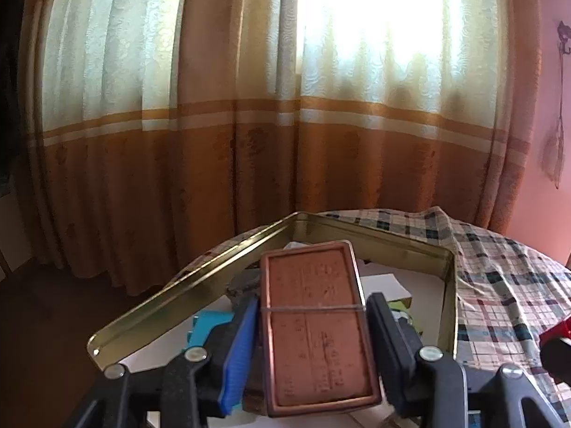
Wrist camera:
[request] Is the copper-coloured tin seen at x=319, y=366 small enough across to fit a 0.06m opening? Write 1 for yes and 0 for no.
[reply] 1
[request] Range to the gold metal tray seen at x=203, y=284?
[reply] It's about 22.5cm away.
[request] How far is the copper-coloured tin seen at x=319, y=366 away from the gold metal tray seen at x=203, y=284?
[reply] My estimate is 16.3cm.
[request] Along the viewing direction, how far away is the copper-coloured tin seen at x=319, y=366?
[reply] Close to 9.3cm.
